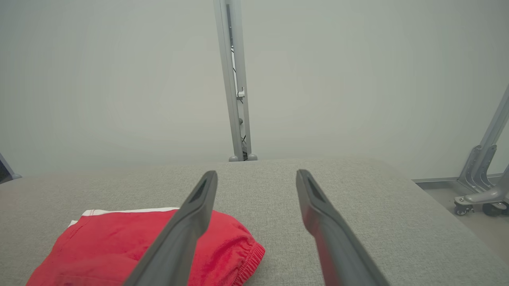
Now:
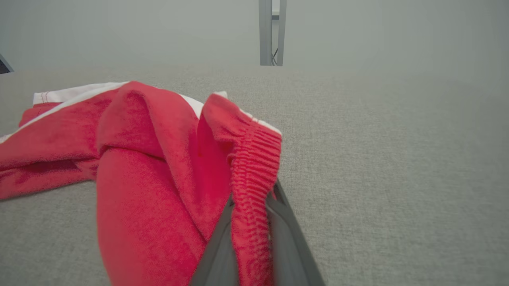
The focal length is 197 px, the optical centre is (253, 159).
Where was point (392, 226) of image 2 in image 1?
[310, 276]
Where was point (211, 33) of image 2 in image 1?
[193, 131]
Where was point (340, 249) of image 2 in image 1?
out of view
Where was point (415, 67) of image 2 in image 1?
[348, 141]
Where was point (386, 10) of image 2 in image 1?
[318, 109]
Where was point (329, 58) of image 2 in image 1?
[285, 142]
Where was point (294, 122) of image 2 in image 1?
[257, 214]
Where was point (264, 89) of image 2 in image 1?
[237, 188]
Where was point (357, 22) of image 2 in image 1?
[299, 117]
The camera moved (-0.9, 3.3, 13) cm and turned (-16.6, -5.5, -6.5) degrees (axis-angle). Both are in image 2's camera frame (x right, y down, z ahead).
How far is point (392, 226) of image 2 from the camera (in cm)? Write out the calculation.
In image 1: (310, 276)
Lens distortion: small
Without the rotation = (310, 276) rotated by (16.6, 5.5, 6.5) degrees = (313, 217)
Parallax in x = 313 - 392 = -79 px
Pixels from centre = 313 - 253 = 60 px
Depth = (focal length · move right - pixels from centre · move ahead) / parallax = (197 · (-0.9) - 60 · 13) / (-79) = (-177.3 - 780) / (-79) = -957.3 / (-79) = 12.1 cm
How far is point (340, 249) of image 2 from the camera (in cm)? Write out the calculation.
In image 1: out of view, so can't triangulate
Depth by eye ≈ 11.3 cm
